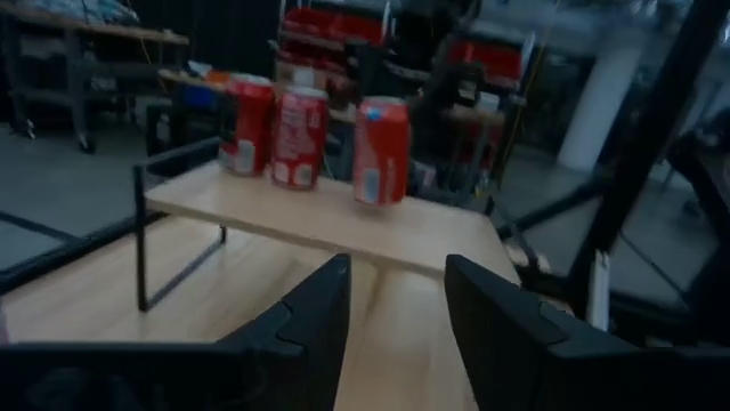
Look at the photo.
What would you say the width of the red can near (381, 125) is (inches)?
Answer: 2.4 in.
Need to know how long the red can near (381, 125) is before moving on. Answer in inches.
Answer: 4.8 in.
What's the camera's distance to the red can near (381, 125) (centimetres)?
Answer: 40.3 cm.
